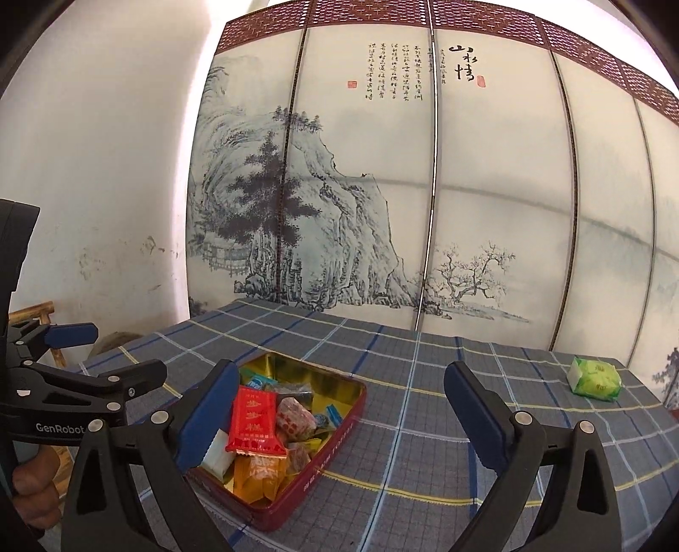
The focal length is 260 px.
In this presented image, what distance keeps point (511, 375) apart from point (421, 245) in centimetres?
46.3

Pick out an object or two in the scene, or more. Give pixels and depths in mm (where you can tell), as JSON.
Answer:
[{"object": "green snack packet", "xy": [596, 379]}, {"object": "long red packet", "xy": [255, 418], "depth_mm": 261}, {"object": "plaid tablecloth", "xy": [425, 425], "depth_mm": 324}]

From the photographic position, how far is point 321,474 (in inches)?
9.20

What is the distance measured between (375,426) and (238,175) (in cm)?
92.0

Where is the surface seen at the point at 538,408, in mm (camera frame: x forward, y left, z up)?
(330, -353, -216)

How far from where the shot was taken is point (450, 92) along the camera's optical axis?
0.621 meters

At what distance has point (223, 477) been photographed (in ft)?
0.664

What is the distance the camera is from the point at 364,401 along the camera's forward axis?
1.078ft

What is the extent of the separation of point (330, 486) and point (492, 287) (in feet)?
2.342

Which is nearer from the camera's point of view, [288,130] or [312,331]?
[312,331]

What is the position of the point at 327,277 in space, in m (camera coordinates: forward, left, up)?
(0.865, 0.042, 0.033)

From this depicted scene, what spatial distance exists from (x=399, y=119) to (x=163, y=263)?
1.111 m

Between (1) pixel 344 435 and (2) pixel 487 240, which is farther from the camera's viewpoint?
(2) pixel 487 240

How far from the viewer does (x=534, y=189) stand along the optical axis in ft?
1.971

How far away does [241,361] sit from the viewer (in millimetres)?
451

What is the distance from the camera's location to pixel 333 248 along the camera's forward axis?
83.9 centimetres

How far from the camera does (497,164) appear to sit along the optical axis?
2.080 ft

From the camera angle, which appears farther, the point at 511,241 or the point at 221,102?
the point at 221,102
